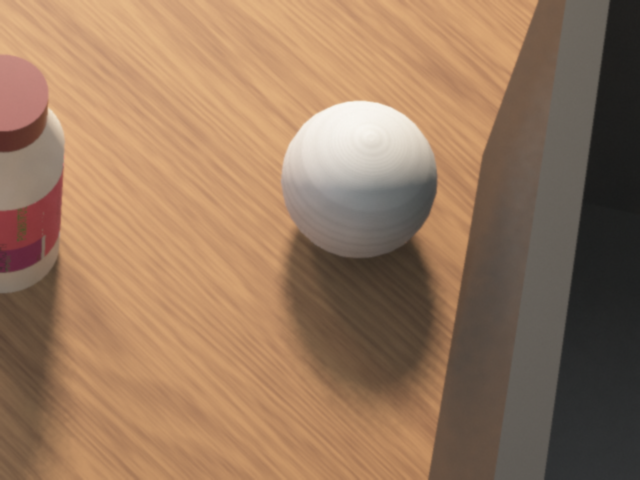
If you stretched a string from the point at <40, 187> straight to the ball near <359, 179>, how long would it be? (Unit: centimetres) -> 11.3
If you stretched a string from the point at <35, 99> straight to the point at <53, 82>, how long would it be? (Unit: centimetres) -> 12.2
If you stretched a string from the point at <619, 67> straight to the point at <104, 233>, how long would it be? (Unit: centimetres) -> 19.7
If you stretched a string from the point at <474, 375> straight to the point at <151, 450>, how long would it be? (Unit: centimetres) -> 13.2
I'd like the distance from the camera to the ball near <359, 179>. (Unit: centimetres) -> 76.3
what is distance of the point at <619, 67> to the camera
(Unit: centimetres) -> 75.5
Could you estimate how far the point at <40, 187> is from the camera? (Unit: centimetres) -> 72.9
